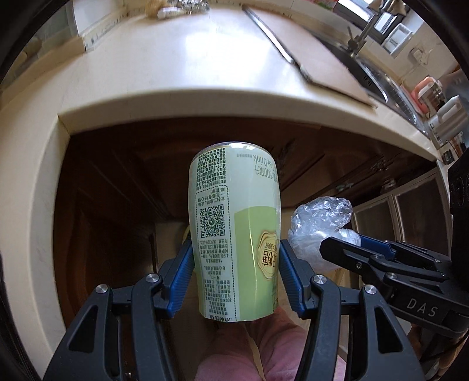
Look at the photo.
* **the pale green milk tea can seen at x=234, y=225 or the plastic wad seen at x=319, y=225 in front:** the pale green milk tea can
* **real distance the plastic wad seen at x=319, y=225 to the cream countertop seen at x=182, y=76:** 0.192 m
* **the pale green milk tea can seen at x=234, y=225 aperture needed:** 0.052 m
